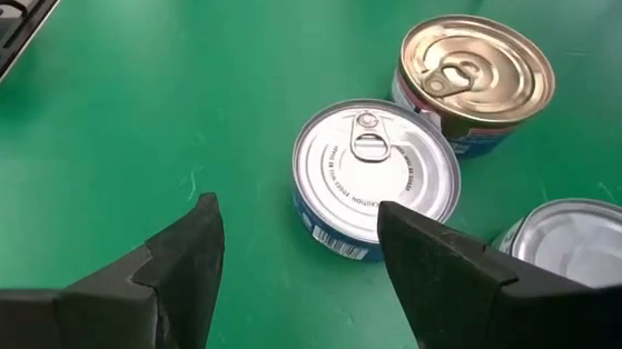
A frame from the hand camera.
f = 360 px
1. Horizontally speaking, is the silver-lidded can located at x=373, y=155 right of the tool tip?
Yes.
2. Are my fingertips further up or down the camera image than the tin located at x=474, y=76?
Down.
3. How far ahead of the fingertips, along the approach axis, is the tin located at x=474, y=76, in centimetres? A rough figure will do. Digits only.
11
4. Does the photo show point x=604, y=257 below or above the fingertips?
Below.
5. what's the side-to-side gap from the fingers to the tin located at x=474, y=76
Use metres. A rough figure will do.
0.11 right
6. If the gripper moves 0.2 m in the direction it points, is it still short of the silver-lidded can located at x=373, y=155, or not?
No.
